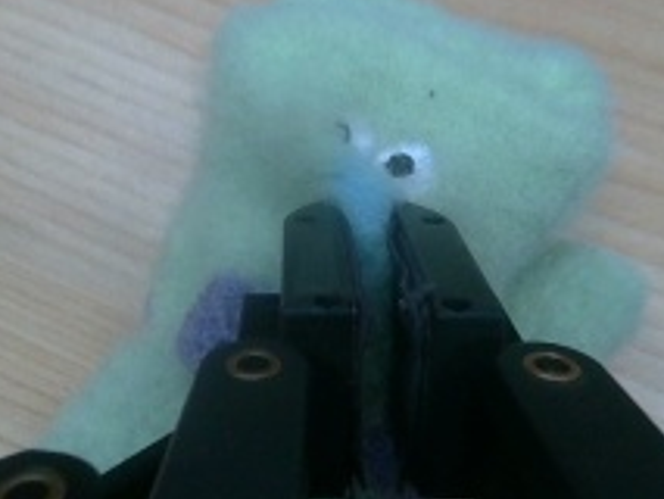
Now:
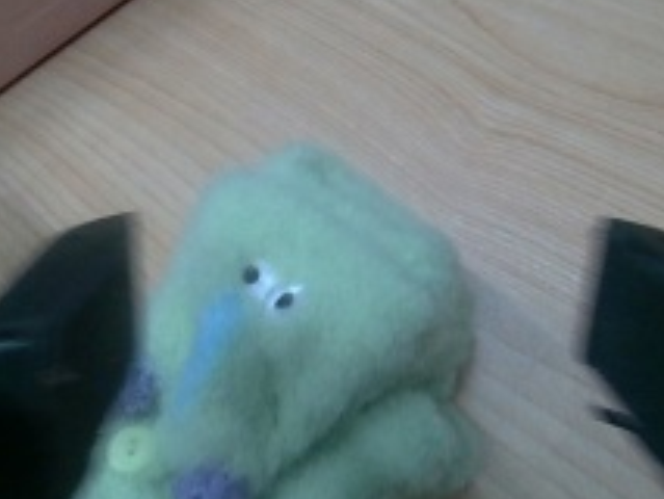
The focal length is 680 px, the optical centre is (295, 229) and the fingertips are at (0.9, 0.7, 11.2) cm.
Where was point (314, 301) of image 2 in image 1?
[449, 160]
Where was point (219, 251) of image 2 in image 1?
[299, 106]
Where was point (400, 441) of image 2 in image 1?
[575, 300]
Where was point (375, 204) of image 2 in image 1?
[465, 22]
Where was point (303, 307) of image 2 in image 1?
[435, 170]
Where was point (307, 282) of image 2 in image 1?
[429, 135]
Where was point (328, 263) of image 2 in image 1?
[454, 105]
